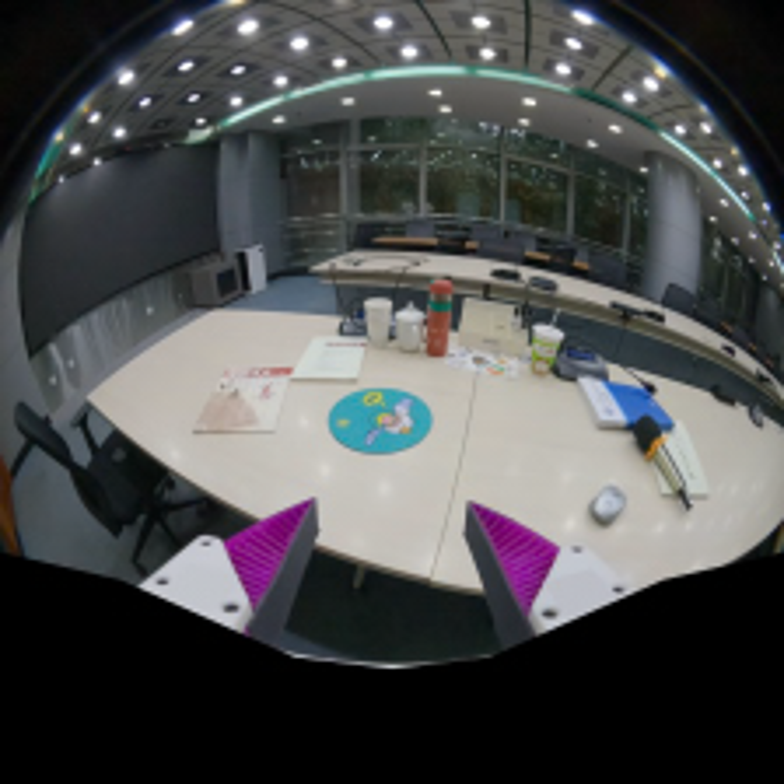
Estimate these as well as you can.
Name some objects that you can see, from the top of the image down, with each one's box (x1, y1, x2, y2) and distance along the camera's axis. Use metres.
black office chair: [406, 217, 434, 238]; 4.109 m
black office chair: [354, 224, 385, 248]; 3.921 m
black office chair: [476, 238, 525, 266]; 2.466 m
black office chair: [546, 245, 578, 276]; 2.551 m
black office chair: [588, 252, 630, 290]; 2.425 m
red thermos bottle: [427, 280, 452, 357]; 0.793 m
white paper cup: [364, 298, 392, 346]; 0.863 m
white paper cup: [532, 326, 564, 374]; 0.741 m
white booklet: [290, 336, 368, 378]; 0.878 m
white booklet: [192, 368, 290, 434]; 0.706 m
blue folder: [606, 382, 676, 430]; 0.664 m
round teal mouse pad: [329, 388, 434, 455]; 0.645 m
computer mouse: [592, 486, 626, 525]; 0.402 m

